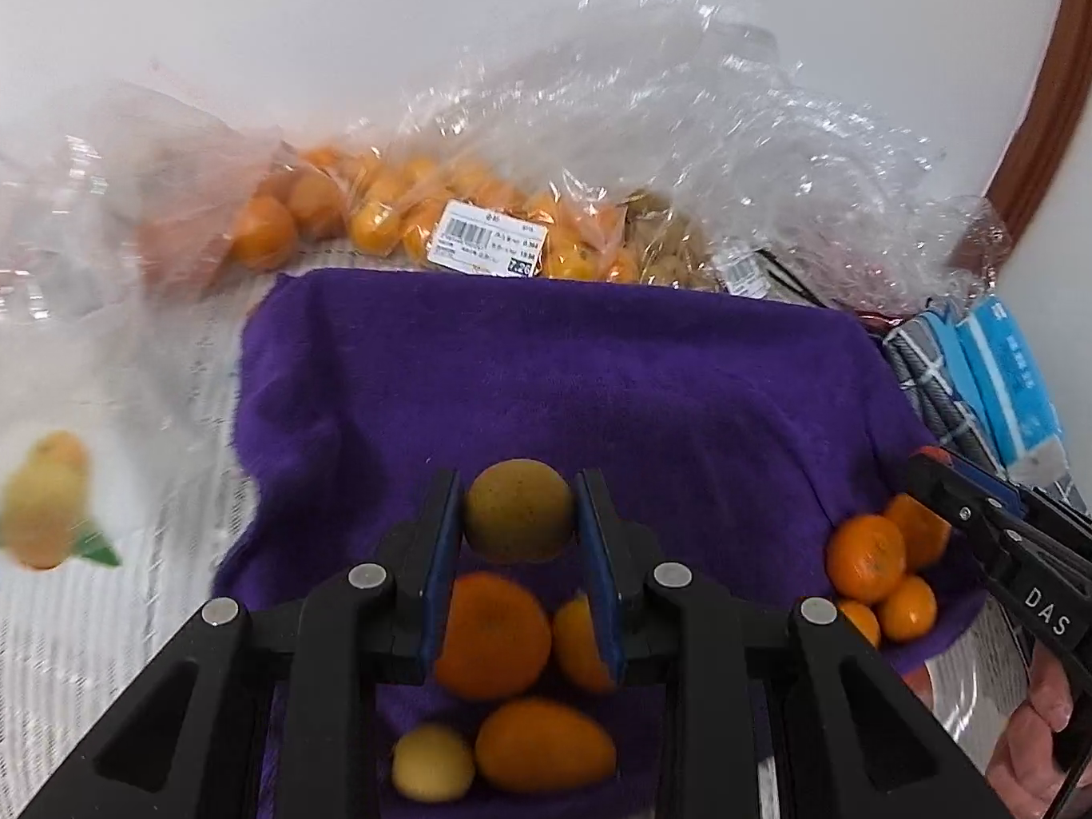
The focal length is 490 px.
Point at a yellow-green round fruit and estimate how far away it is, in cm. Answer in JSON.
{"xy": [519, 509], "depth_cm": 10.9}
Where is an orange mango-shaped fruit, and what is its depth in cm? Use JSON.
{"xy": [546, 745], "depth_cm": 10.3}
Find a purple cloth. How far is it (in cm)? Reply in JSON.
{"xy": [565, 379], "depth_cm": 22.9}
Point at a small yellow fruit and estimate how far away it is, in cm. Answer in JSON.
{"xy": [434, 763], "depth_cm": 10.0}
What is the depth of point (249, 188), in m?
0.22
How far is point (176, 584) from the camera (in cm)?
13.3
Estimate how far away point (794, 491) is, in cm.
21.2
